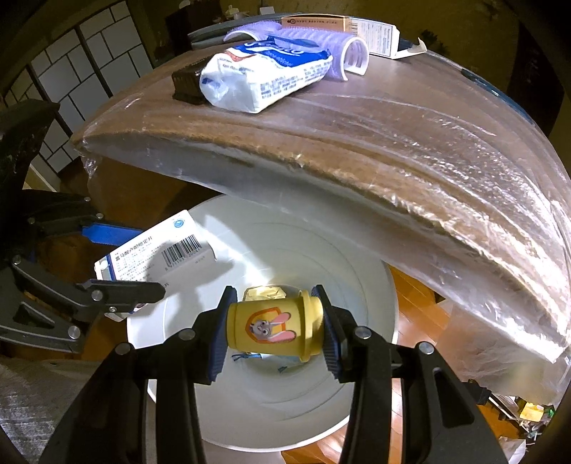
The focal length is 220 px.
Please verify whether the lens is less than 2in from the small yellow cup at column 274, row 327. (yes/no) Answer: No
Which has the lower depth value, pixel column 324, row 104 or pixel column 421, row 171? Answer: Pixel column 421, row 171
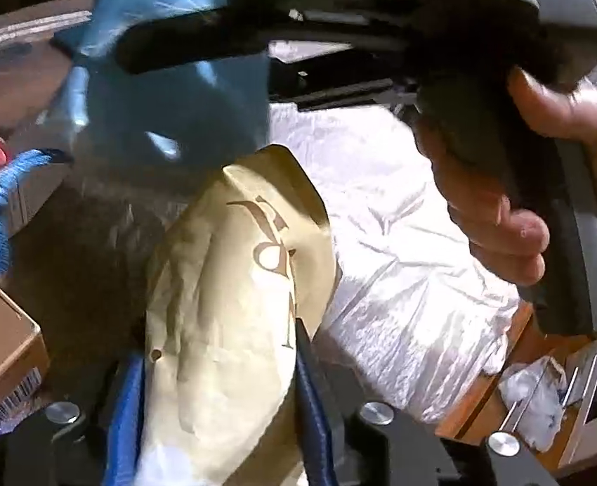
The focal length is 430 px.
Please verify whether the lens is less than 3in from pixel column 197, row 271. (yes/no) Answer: No
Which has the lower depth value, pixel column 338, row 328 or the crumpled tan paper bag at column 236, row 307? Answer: The crumpled tan paper bag at column 236, row 307
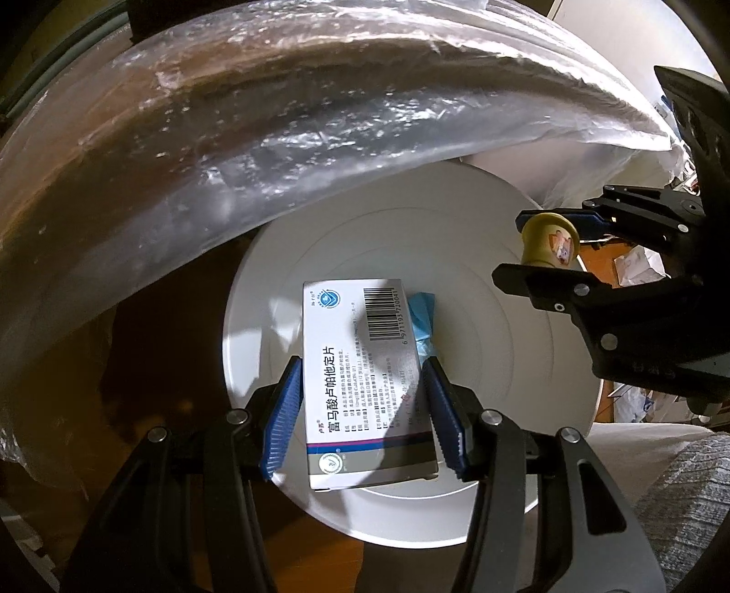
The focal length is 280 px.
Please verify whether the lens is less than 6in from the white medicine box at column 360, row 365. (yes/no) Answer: Yes
